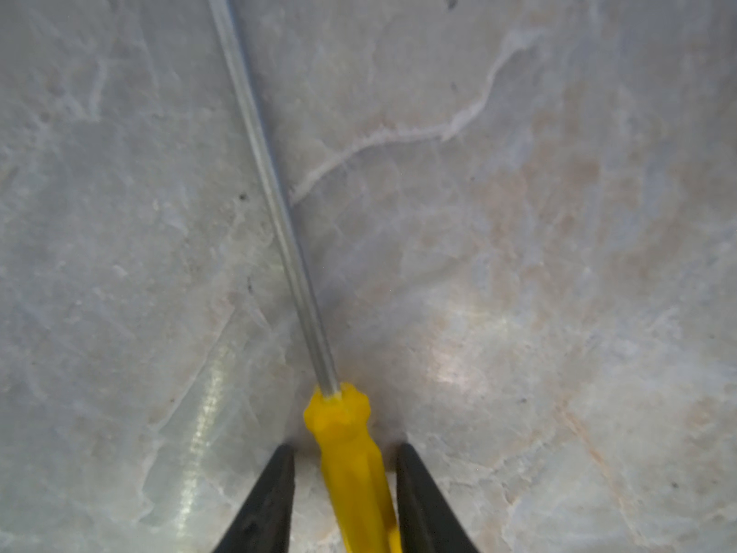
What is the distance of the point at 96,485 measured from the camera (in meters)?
0.092

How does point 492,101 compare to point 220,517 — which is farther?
point 220,517

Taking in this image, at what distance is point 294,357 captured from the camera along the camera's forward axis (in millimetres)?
85

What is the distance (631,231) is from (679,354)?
0.040m

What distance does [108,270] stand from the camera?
0.243 ft

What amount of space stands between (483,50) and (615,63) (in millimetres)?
29

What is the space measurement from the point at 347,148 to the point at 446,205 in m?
0.027

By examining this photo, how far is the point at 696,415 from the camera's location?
0.331 ft

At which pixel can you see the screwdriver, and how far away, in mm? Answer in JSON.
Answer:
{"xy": [342, 426], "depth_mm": 81}

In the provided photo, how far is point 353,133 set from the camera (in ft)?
0.232

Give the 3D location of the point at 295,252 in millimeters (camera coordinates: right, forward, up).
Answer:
(-18, 77, 5)

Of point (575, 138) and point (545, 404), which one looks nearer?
point (575, 138)

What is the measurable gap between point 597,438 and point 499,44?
0.354 feet

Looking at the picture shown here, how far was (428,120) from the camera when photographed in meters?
0.072

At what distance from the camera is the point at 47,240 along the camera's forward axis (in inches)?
2.78

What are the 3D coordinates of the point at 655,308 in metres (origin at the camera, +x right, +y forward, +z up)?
(0.078, 0.090, -0.008)

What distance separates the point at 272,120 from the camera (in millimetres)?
69

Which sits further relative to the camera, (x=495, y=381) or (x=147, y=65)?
(x=495, y=381)
